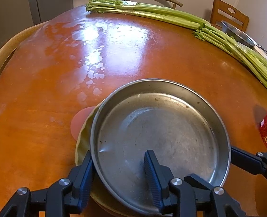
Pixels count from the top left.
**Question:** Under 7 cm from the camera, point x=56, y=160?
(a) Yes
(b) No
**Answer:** (b)

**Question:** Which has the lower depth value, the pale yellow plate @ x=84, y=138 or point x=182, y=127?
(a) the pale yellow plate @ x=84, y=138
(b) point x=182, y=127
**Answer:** (a)

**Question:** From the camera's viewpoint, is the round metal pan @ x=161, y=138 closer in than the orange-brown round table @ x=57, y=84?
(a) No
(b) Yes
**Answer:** (b)

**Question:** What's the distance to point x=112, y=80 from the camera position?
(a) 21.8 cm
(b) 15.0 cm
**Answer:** (a)

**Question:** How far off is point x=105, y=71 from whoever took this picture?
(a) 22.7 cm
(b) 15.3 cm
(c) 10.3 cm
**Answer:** (a)

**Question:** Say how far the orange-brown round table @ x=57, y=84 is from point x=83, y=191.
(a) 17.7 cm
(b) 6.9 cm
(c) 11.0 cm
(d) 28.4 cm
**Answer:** (a)

